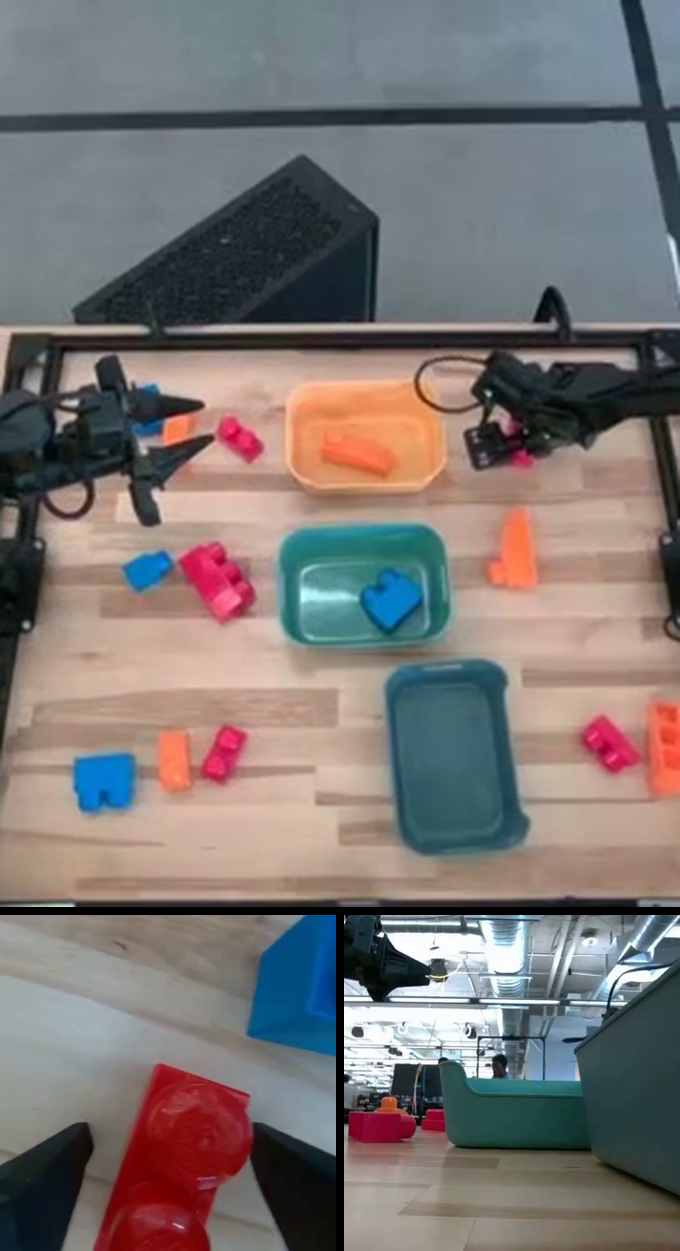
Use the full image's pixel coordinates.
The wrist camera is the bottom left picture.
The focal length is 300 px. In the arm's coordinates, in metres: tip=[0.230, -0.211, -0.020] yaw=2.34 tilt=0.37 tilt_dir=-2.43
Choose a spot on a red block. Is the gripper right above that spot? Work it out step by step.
Red block: at (188, 1148)
Going straight down, the gripper lands at: (169, 1135)
Error right in the picture: about 0.000 m
Error up in the picture: about 0.003 m
Picture right, in the arm's axes = (cos(yaw), sin(yaw)) = (cos(2.34), sin(2.34)) = (-0.696, 0.718)
Picture up, in the arm's axes = (-sin(yaw), cos(yaw)) = (-0.718, -0.696)
Move = error right * picture right + error up * picture up = 0.000 * (-0.696, 0.718) + 0.003 * (-0.718, -0.696) = (-0.002, -0.002) m
Goal = tip + move = (0.230, -0.211) + (-0.002, -0.002) = (0.228, -0.213) m
Distance to move = sqrt((-0.002)^2 + (-0.002)^2) = 0.003 m
Lined up (within 0.02 m)? 0.003 < 0.02, so yes
